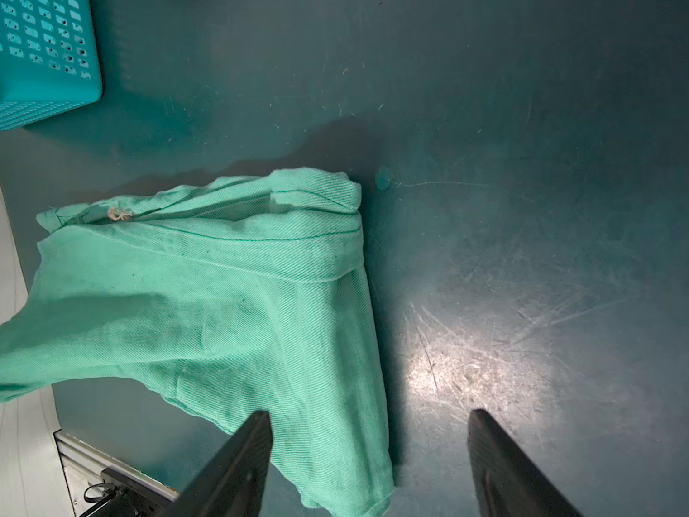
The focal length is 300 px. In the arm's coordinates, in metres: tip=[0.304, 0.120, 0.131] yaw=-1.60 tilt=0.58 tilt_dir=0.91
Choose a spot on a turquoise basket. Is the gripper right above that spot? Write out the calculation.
Turquoise basket: pixel (6, 48)
Spot straight below the gripper: (444, 319)
Gap right in the image ≈ -0.363 m
Gap up in the image ≈ 0.197 m
Image right, in the arm's axes = (cos(yaw), sin(yaw)) = (cos(-1.60), sin(-1.60)) = (-0.029, -1.000)
Image up, in the arm's axes = (-sin(yaw), cos(yaw)) = (1.000, -0.029)
Move = gap right × image right + gap up × image up = -0.363 × (-0.029, -1.000) + 0.197 × (1.000, -0.029) = (0.208, 0.357) m
New position = tip + move = (0.304, 0.120) + (0.208, 0.357) = (0.512, 0.477) m
Distance to move = √(0.208² + 0.357²) = 0.413 m
Lined up (within 0.02 m)? 0.413 ≥ 0.02, so no
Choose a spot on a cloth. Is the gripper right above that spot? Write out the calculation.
Cloth: pixel (208, 297)
Spot straight below the gripper: (444, 319)
Gap right in the image ≈ -0.199 m
Gap up in the image ≈ -0.004 m
Image right, in the arm's axes = (cos(yaw), sin(yaw)) = (cos(-1.60), sin(-1.60)) = (-0.029, -1.000)
Image up, in the arm's axes = (-sin(yaw), cos(yaw)) = (1.000, -0.029)
Move = gap right × image right + gap up × image up = -0.199 × (-0.029, -1.000) + (-0.004) × (1.000, -0.029) = (0.002, 0.199) m
New position = tip + move = (0.304, 0.120) + (0.002, 0.199) = (0.306, 0.319) m
Distance to move = √(0.002² + 0.199²) = 0.199 m
Lined up (within 0.02 m)? 0.199 ≥ 0.02, so no
